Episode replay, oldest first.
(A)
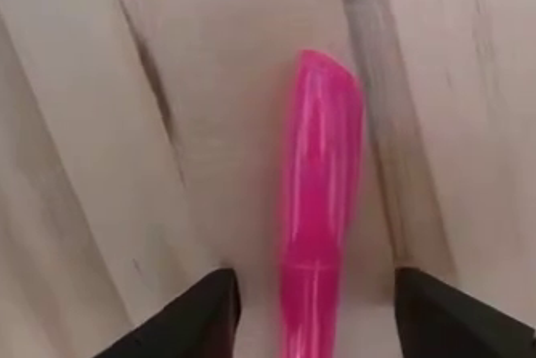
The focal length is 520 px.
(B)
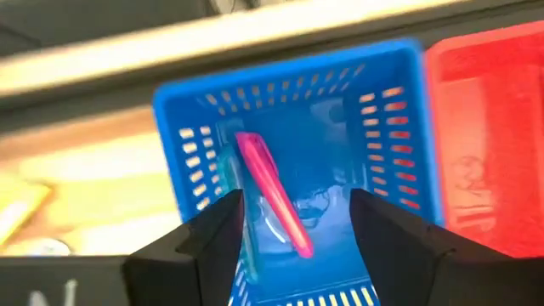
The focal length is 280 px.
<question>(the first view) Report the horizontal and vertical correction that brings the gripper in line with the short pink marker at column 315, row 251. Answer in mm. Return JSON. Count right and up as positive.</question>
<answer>{"right_mm": -1, "up_mm": 12}</answer>
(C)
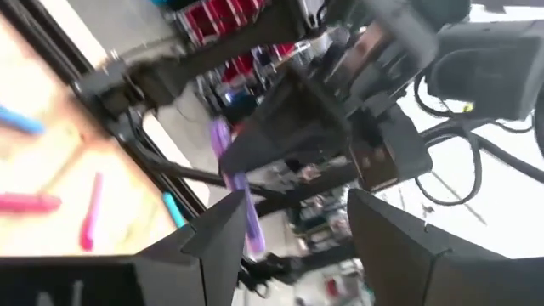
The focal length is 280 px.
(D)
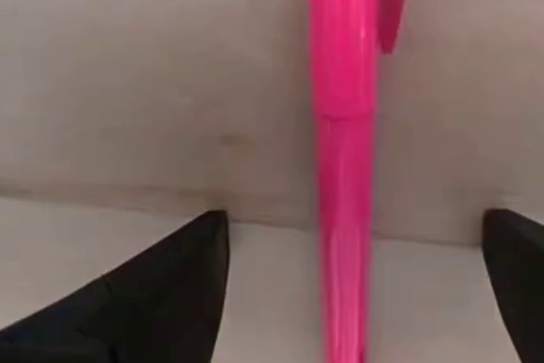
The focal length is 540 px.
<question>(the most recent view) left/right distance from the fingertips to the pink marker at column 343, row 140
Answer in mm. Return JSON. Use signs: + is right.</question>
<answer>{"right_mm": -5}</answer>
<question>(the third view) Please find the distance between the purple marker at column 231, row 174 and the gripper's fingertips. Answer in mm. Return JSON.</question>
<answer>{"estimate_mm": 68}</answer>
